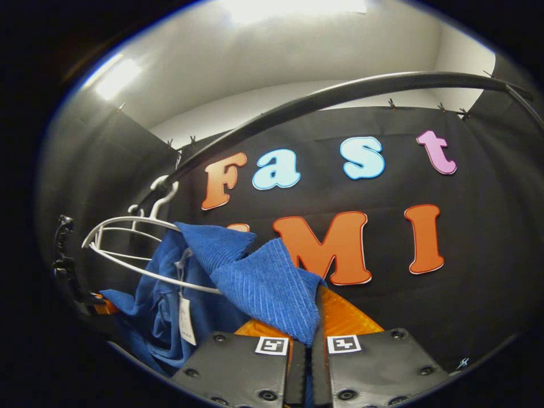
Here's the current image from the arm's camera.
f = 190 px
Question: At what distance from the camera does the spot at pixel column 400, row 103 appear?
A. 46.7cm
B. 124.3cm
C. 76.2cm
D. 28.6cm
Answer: C. 76.2cm

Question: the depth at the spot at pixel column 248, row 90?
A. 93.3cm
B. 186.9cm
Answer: B. 186.9cm

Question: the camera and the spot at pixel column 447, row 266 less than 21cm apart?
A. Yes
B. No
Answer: B. No

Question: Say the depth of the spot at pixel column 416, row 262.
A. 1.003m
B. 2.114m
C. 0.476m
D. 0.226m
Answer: C. 0.476m

